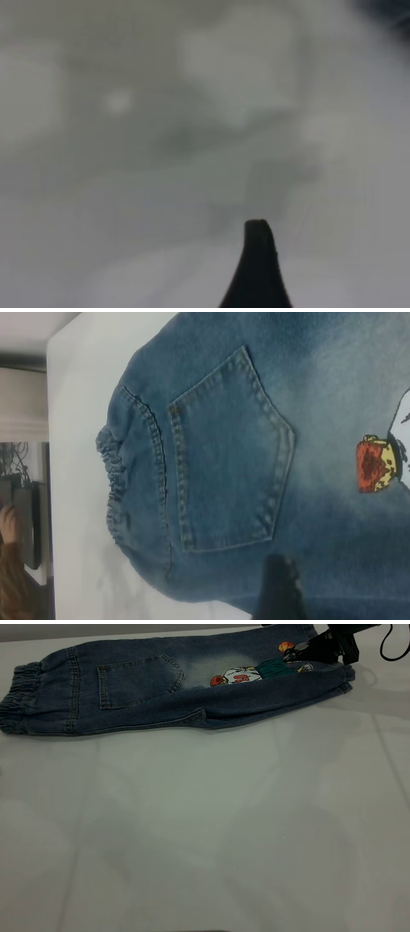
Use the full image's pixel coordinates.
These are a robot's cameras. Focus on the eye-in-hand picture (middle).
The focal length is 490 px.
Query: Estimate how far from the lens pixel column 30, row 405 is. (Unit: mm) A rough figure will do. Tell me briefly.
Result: The depth of pixel column 30, row 405 is 938 millimetres.
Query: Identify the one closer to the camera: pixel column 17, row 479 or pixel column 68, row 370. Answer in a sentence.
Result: In this photo, of pixel column 17, row 479 and pixel column 68, row 370, the one closer to the camera is pixel column 68, row 370.
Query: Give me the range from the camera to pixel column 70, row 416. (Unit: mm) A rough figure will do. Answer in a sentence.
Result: The camera sees pixel column 70, row 416 at a depth of 757 millimetres.
